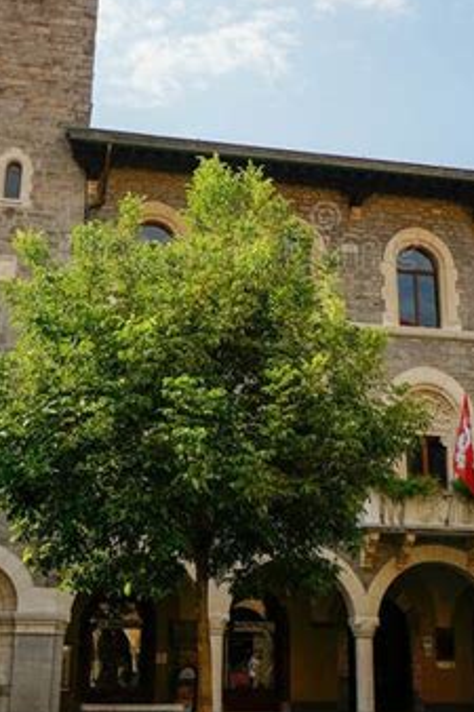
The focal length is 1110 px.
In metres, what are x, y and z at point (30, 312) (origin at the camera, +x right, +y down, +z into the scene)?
(-2.91, -0.62, 15.75)

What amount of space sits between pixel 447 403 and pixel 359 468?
8.62m

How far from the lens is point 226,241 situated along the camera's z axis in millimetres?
16414

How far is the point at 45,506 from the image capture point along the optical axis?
587 inches

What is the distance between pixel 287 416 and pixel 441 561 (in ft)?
30.8

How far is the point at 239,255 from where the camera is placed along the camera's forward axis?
15331 mm

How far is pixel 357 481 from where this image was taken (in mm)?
15323

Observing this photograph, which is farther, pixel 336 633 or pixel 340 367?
pixel 336 633

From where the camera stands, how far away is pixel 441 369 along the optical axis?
2332 cm

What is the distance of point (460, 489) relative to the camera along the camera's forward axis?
22.3 metres

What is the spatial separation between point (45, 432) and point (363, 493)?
4.40m

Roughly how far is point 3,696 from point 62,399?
316 inches

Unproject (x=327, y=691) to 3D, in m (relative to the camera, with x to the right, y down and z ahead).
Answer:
(2.01, 7.38, 25.61)

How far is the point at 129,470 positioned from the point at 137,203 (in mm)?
4636

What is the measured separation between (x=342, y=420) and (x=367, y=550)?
8111 mm

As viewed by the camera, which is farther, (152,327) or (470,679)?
(470,679)

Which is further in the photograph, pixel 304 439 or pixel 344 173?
pixel 344 173

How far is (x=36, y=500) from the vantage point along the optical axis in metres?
15.1

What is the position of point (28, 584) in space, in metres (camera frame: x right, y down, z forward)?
(-3.76, 4.08, 20.68)

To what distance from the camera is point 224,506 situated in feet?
46.4

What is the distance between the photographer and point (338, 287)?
23.2 meters
